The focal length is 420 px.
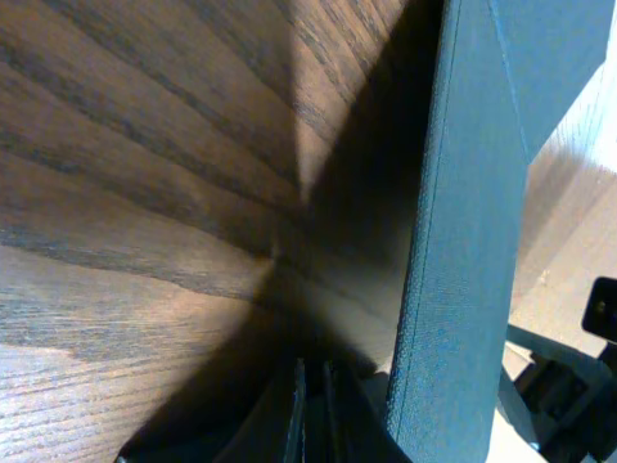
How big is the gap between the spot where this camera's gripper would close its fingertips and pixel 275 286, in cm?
4.0

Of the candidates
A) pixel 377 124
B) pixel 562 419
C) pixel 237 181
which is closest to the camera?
pixel 237 181

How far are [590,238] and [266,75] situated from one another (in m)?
0.929

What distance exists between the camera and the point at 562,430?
243 mm

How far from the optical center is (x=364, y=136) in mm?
117

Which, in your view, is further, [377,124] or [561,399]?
[561,399]

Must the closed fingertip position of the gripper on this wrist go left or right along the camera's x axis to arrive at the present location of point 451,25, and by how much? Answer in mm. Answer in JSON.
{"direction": "right", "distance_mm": 32}

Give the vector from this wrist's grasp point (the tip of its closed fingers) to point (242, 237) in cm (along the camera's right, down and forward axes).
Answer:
(-1.8, -3.3, 0.9)

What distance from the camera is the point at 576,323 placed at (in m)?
0.800

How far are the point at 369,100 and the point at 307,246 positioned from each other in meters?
0.046

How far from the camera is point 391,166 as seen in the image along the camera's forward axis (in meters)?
0.137

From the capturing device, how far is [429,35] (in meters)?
0.111

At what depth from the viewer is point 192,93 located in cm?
7.2

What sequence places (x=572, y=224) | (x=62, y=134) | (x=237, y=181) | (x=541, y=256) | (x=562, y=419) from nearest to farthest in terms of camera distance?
(x=62, y=134) → (x=237, y=181) → (x=562, y=419) → (x=541, y=256) → (x=572, y=224)

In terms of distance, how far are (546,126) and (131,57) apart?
0.243 m

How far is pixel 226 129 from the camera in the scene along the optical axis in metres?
0.082

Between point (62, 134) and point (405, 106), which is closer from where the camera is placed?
point (62, 134)

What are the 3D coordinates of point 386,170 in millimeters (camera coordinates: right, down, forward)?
(26, -20, 137)

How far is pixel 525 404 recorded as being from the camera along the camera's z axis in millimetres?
248

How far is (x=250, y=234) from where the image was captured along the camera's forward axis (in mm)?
106

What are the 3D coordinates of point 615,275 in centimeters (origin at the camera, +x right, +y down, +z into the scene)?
(59.0, 8.5, 78.1)

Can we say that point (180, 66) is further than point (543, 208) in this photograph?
No

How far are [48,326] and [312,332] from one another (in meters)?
0.108

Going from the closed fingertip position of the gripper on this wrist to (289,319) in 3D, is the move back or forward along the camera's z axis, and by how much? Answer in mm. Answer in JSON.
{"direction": "forward", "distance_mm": 54}

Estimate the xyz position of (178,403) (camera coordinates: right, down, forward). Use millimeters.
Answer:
(-40, 52, 128)

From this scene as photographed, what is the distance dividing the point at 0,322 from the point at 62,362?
0.061ft

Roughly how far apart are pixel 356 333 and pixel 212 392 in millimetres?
92
